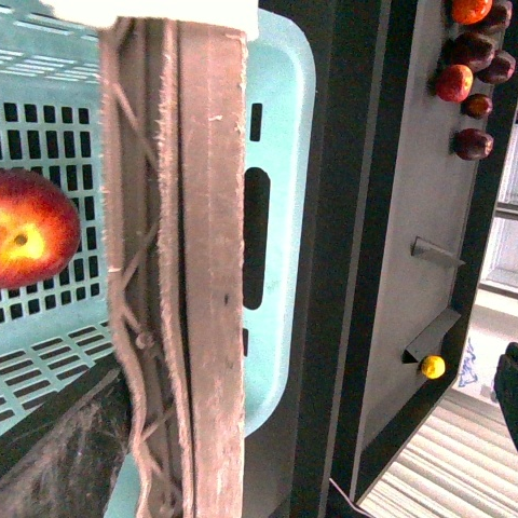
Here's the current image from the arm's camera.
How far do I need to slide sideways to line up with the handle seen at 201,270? 24 millimeters to the left.
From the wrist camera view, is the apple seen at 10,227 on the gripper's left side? Yes.
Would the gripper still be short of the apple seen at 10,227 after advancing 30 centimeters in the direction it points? No.
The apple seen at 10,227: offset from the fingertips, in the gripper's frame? 170 millimeters to the left, 39 millimeters down, 156 millimeters forward.
